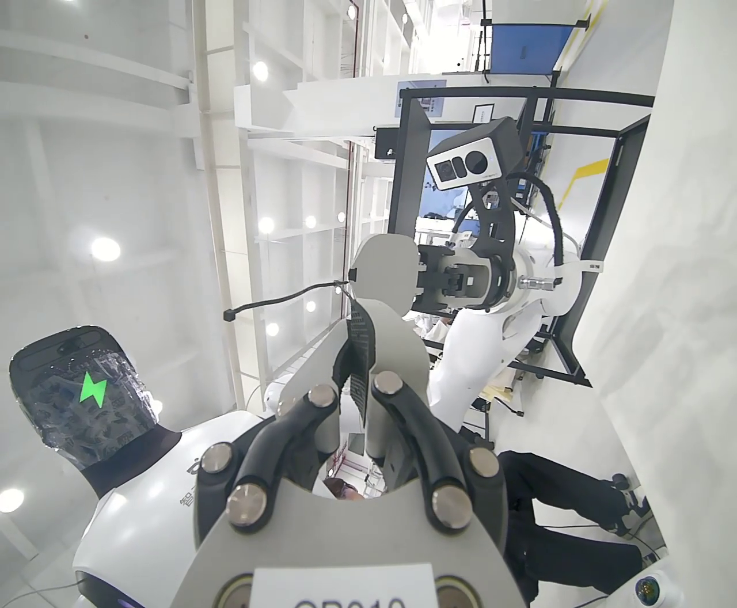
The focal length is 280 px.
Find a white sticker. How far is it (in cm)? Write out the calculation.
Pixel: (372, 585)
Endpoints: (253, 585), (434, 585)
Span in pixels = 434 − 253 = 181 px
Real span ≈ 3.1 cm
Distance = focal length × real span / span in pixels = 280 × 3.1 / 181 = 4.8 cm
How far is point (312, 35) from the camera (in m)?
3.538
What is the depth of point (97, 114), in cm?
223.5
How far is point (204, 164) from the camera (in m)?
2.913
